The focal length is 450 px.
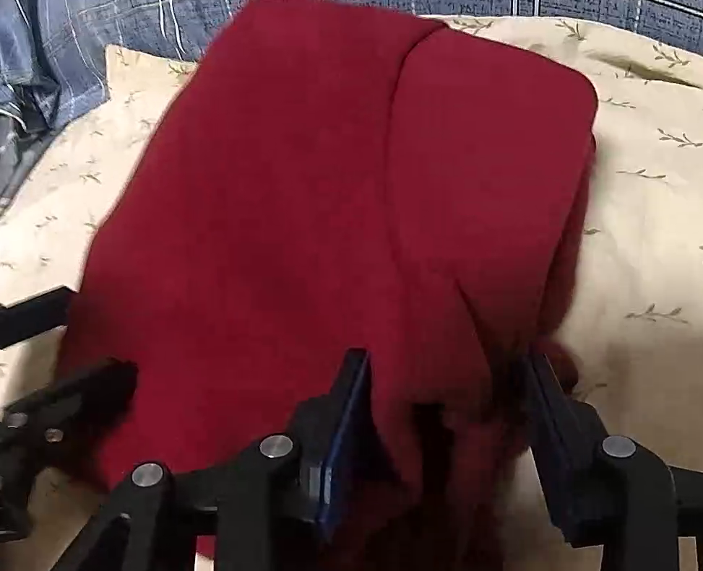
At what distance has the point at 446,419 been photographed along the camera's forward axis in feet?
0.358

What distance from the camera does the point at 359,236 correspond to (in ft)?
0.469

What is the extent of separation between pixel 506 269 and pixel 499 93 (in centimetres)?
7.4

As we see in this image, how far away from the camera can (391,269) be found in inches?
5.26

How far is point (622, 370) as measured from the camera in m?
0.126

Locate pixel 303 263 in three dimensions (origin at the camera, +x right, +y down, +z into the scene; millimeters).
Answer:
(-16, -7, 147)

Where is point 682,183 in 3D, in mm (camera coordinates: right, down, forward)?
(146, -44, 154)

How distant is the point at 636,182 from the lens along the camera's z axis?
0.537ft

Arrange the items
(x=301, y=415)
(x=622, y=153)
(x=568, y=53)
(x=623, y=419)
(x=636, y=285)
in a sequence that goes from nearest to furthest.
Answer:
(x=301, y=415) < (x=623, y=419) < (x=636, y=285) < (x=622, y=153) < (x=568, y=53)

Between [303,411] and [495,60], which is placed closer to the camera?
[303,411]

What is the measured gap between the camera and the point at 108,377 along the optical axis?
0.443 ft

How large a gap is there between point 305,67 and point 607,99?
6.84 inches

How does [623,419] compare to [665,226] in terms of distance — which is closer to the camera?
[623,419]

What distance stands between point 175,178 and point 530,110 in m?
0.144

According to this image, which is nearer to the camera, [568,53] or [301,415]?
[301,415]

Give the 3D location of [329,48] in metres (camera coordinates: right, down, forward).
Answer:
(-0.013, -0.104, 0.178)

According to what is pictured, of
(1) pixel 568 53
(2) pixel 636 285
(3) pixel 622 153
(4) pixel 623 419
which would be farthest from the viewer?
(1) pixel 568 53

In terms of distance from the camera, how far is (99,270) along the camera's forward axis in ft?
0.560

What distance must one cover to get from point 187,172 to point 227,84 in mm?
51

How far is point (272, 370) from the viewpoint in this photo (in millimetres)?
136

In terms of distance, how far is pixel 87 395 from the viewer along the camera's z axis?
129 millimetres

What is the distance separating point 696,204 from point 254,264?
183mm

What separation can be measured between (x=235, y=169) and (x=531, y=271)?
0.116m
